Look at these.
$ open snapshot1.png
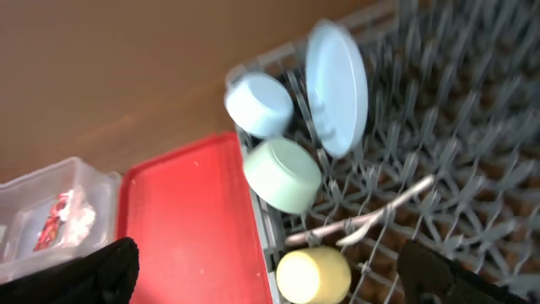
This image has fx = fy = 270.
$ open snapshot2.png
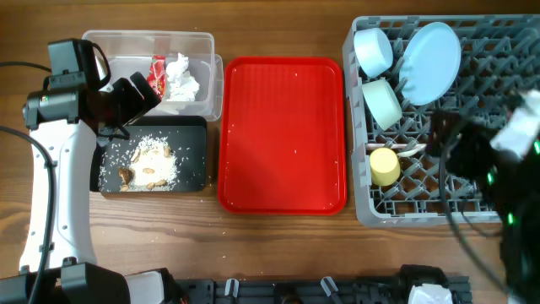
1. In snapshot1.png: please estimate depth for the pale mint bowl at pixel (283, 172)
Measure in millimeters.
The pale mint bowl at pixel (283, 172) sits about 356 mm away.
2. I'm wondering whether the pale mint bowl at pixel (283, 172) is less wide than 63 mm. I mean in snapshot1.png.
Nope
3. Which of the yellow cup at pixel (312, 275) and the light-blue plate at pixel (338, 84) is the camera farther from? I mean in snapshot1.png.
The light-blue plate is further.
